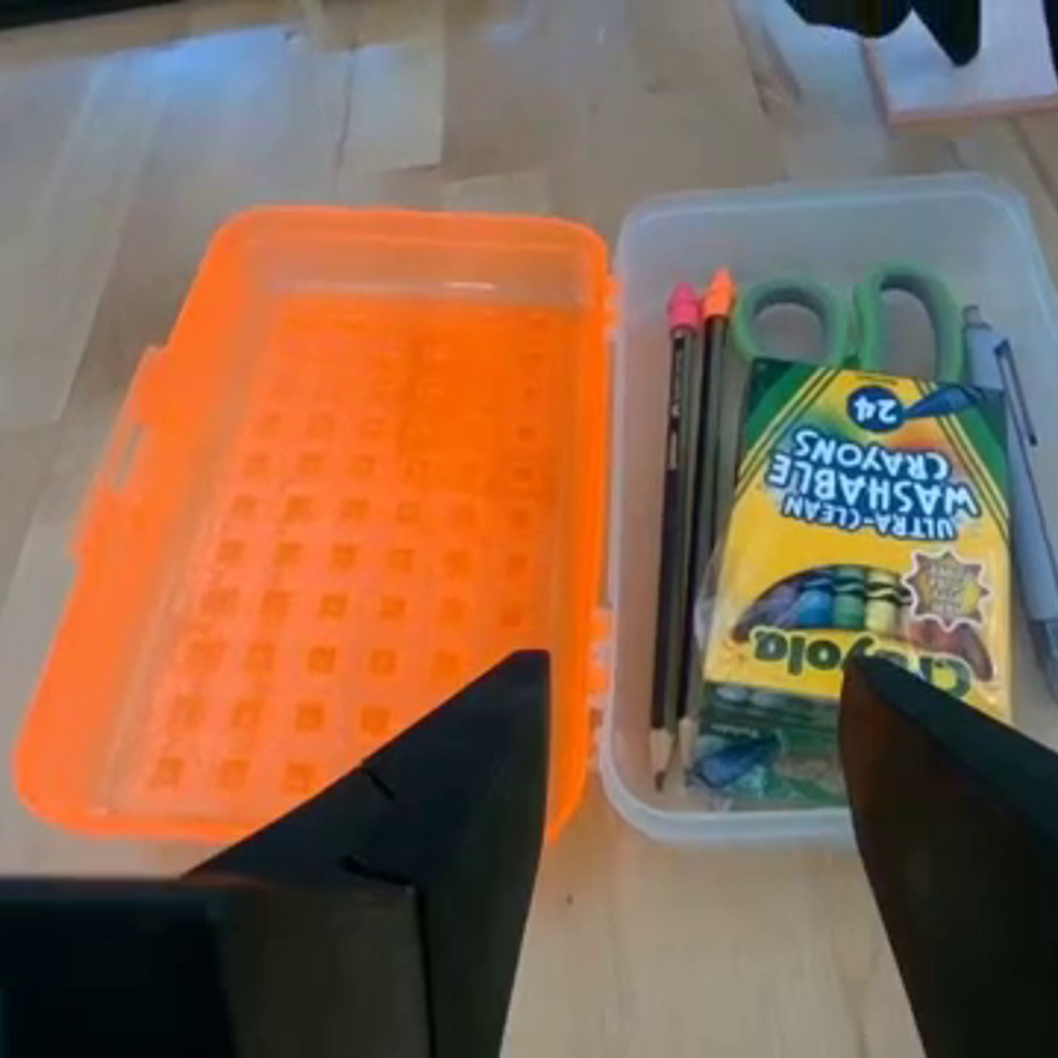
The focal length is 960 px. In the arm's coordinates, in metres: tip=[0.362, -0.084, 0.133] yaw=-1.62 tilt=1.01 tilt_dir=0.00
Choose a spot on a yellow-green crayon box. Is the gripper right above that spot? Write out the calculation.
Yellow-green crayon box: at (862, 571)
Going straight down, the gripper lands at: (714, 987)
Offset right in the picture ≈ 0.043 m
Offset up in the picture ≈ 0.084 m
Picture right, in the arm's axes = (cos(yaw), sin(yaw)) = (cos(-1.62), sin(-1.62)) = (-0.049, -0.999)
Picture up, in the arm's axes = (-sin(yaw), cos(yaw)) = (0.999, -0.049)
Move = offset right × picture right + offset up × picture up = 0.043 × (-0.049, -0.999) + 0.084 × (0.999, -0.049) = (0.082, -0.047) m
Goal = tip + move = (0.362, -0.084) + (0.082, -0.047) = (0.444, -0.131) m
Length of the move = √(0.082² + (-0.047)²) = 0.095 m
Lined up (within 0.02 m)? 0.095 ≥ 0.02, so no
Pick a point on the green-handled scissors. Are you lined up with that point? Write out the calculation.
Green-handled scissors: at (850, 312)
Going straight down, the gripper lands at: (714, 987)
Offset right in the picture ≈ 0.061 m
Offset up in the picture ≈ 0.206 m
Picture right, in the arm's axes = (cos(yaw), sin(yaw)) = (cos(-1.62), sin(-1.62)) = (-0.049, -0.999)
Picture up, in the arm's axes = (-sin(yaw), cos(yaw)) = (0.999, -0.049)
Move = offset right × picture right + offset up × picture up = 0.061 × (-0.049, -0.999) + 0.206 × (0.999, -0.049) = (0.203, -0.071) m
Goal = tip + move = (0.362, -0.084) + (0.203, -0.071) = (0.565, -0.155) m
Length of the move = √(0.203² + (-0.071)²) = 0.215 m
Lined up (within 0.02 m)? 0.215 ≥ 0.02, so no
